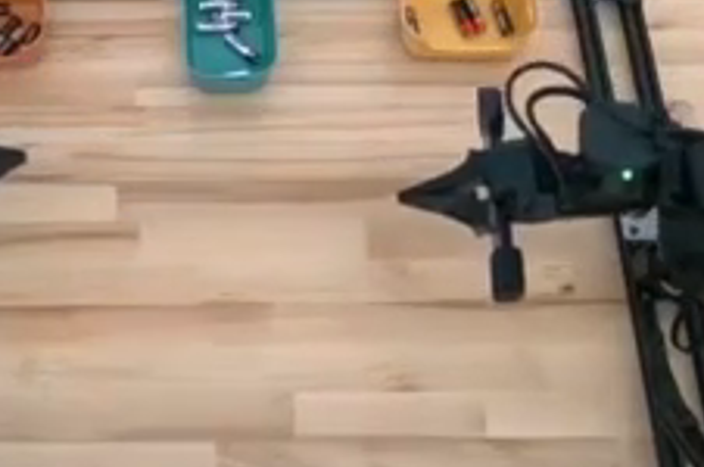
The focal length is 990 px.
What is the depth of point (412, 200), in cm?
89.1
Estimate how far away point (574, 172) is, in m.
0.841
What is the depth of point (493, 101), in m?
0.876
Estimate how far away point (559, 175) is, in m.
0.844
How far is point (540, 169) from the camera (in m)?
0.818
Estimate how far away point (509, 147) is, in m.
0.811
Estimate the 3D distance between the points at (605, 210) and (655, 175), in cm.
5.6
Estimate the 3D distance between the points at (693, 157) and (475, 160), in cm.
17.5
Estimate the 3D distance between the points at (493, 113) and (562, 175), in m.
0.079
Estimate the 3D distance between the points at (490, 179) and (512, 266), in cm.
8.8
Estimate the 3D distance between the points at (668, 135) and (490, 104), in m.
0.156
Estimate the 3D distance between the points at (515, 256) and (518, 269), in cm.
1.1
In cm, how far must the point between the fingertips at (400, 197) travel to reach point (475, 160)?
7.5
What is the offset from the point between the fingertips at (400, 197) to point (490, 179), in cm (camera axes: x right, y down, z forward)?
7.7, -1.8, -1.9
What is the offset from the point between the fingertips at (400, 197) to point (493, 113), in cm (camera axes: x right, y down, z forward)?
7.7, -7.6, -2.9
